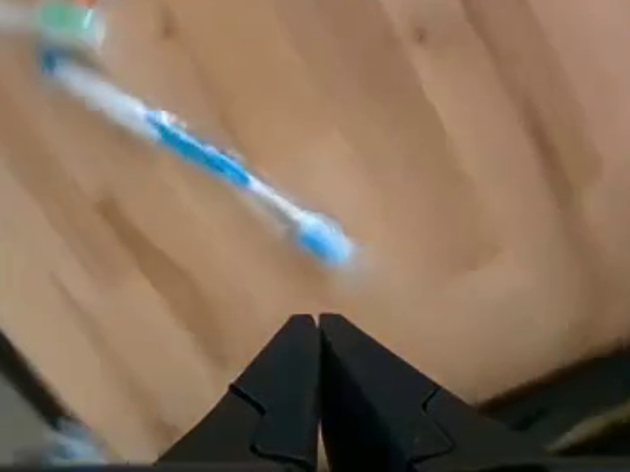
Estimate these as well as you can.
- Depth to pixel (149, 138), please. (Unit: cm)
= 29.9
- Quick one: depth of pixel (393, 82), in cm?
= 29.2
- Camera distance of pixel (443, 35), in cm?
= 28.5
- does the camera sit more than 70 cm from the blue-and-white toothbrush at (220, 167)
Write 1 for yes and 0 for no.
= 0
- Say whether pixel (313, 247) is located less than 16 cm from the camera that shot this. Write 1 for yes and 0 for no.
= 0
